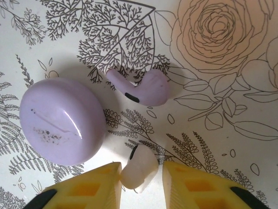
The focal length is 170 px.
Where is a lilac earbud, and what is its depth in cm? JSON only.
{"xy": [145, 89], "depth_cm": 7.2}
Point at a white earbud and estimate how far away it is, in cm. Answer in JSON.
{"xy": [139, 169], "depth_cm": 8.8}
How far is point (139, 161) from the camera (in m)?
0.089
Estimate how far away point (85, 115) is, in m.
0.080
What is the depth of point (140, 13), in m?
0.077
